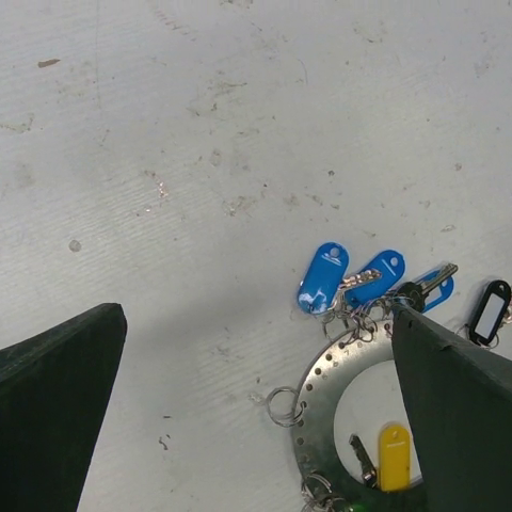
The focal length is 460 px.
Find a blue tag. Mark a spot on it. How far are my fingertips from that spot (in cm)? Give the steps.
Where the fingertips would meet: at (256, 314), depth ≈ 14.9 cm
Blue tag: at (330, 261), depth ≈ 29.8 cm
Ahead = object depth - fingertip depth = 29.8 - 14.9 = 14.9 cm
Right of the fingertips ≈ 4.2 cm
Down from the fingertips ≈ -1.7 cm
Straight-line distance = √(ahead² + right² + down²) = √(14.9² + 4.2² + (-1.7)²) = 15.6 cm
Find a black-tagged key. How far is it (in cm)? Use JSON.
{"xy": [490, 312], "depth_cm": 31.7}
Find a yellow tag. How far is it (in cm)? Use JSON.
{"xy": [396, 436], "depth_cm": 30.7}
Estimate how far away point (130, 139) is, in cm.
28.1
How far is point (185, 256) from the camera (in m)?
0.285
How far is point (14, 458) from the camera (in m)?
0.088
